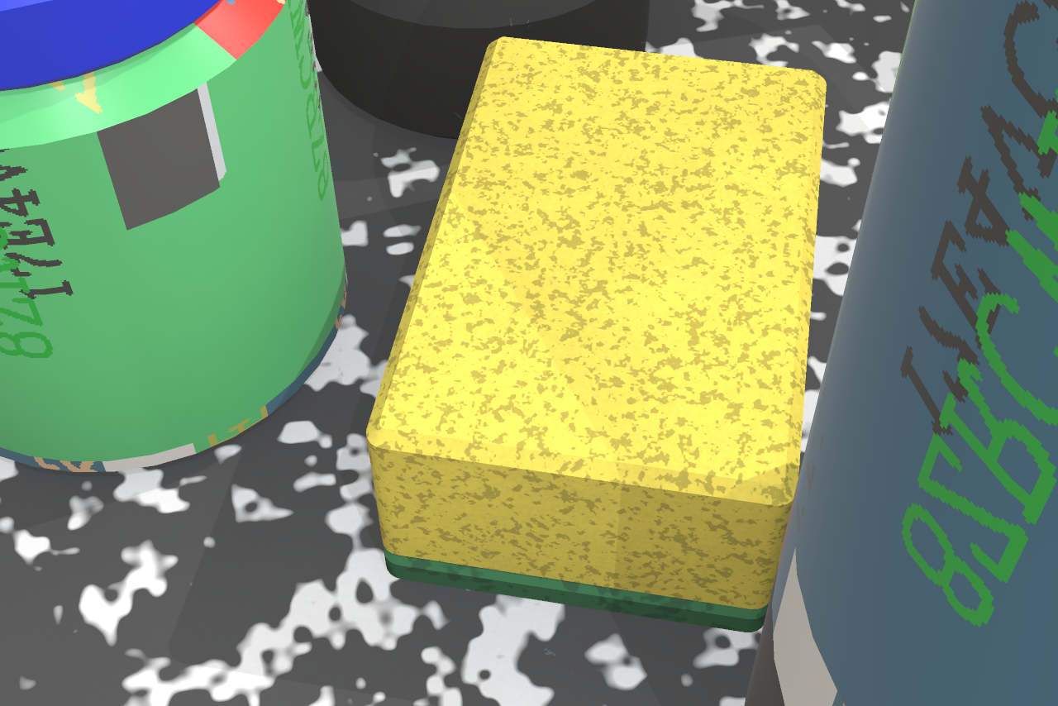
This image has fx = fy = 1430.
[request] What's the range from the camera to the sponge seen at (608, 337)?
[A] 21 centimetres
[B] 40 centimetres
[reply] A
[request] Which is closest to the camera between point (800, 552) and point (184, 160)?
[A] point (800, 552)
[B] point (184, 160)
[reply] A
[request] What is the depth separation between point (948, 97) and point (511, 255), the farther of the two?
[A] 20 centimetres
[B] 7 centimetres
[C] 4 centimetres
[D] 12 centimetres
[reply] D
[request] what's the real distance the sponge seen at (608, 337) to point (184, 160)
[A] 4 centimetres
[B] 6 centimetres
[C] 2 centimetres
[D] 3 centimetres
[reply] B
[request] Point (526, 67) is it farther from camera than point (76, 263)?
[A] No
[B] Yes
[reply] B
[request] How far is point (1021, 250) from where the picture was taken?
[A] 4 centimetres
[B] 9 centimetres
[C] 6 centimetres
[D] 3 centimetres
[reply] B
